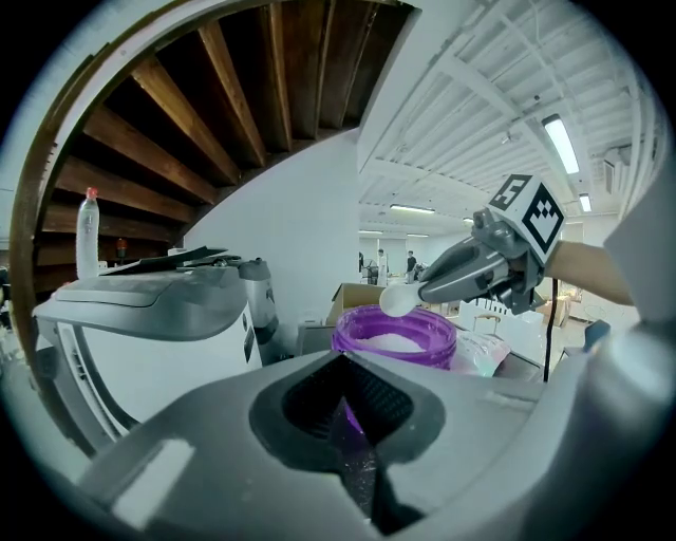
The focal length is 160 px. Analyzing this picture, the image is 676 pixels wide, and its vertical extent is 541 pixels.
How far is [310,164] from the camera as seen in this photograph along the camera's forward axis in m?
1.292

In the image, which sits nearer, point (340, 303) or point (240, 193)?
point (340, 303)

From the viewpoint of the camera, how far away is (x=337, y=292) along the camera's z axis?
1073 mm

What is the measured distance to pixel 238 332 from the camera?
1.125 ft

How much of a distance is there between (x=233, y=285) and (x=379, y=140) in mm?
1833

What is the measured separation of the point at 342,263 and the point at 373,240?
11.101 ft

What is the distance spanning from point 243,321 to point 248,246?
3.510 feet

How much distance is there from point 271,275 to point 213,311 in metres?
1.134

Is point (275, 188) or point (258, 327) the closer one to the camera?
point (258, 327)

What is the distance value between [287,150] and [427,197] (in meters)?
3.128

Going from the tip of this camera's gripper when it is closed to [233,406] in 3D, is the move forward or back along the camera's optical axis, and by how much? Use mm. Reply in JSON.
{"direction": "back", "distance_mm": 70}

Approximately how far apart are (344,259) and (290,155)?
42.53 inches

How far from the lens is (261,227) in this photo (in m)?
1.274

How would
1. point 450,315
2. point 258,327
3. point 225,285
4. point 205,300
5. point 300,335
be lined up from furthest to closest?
point 450,315, point 258,327, point 300,335, point 225,285, point 205,300

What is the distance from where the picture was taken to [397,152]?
1.795 metres

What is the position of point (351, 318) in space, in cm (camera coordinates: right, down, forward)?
(2.1, 7.9, 26.2)

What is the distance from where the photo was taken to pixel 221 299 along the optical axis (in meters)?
0.301

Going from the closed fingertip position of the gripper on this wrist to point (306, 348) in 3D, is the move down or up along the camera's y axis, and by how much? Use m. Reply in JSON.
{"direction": "down", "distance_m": 0.162}

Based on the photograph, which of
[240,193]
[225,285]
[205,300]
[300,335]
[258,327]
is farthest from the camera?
[240,193]

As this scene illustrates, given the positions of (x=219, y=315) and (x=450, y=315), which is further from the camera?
(x=450, y=315)

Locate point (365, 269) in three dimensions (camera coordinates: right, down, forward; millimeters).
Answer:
(788, -55, 4572)

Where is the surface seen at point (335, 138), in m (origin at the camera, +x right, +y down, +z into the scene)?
(-0.033, -1.309, 1.303)

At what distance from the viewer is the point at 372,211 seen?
3.811 meters

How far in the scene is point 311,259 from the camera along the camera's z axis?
1416 millimetres

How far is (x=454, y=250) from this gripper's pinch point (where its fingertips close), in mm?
190

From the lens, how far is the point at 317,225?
4.571ft

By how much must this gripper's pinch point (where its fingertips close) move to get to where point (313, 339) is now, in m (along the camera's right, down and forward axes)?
(-0.088, 0.158, 0.362)
